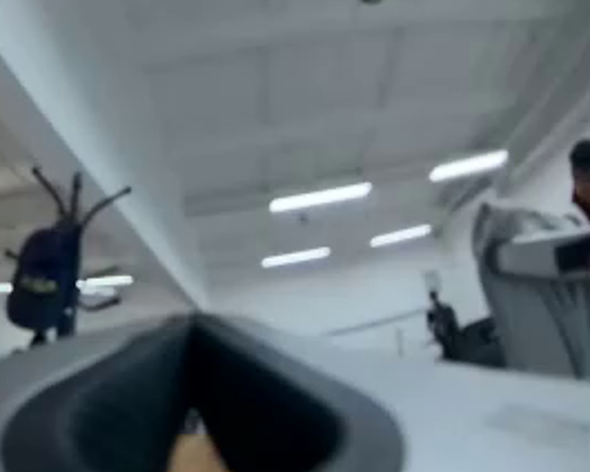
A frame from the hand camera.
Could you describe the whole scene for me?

This is a blurry, upward-looking view of an indoor space with long bright lights overhead. A dark bag hangs on a stand with prongs at the left, and grey fabric is draped over something at the right, where part of a person's head shows at the edge. Dark, curved gripper parts fill the bottom of the view.

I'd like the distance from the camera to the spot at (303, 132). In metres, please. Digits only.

3.96

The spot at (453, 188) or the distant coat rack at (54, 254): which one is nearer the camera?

distant coat rack at (54, 254)

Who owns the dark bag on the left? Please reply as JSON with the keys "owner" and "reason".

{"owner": null, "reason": "The photo doesn't show who the bag belongs to."}

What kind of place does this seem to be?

It is a large indoor room with a high, pale ceiling.

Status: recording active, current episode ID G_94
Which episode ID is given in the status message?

The episode ID is G_94.

